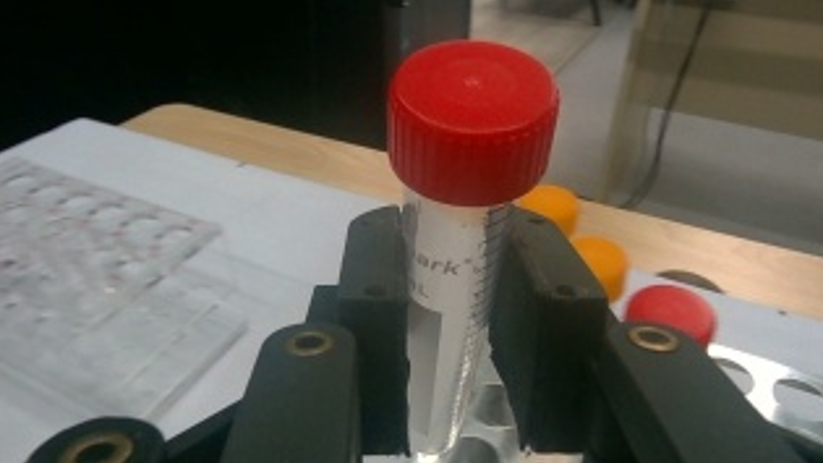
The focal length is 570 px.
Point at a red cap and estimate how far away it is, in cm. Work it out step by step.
Location: (474, 90)
Edge pixels: (390, 122), (555, 122)
Apparent span = 555 - 390 = 165 px
Real span ≈ 2.0 cm
Depth = focal length * real span / apparent span = 570 * 2.0 / 165 = 6.9 cm
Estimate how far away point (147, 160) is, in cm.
47.9
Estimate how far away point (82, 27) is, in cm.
104.1
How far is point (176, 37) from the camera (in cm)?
126.9
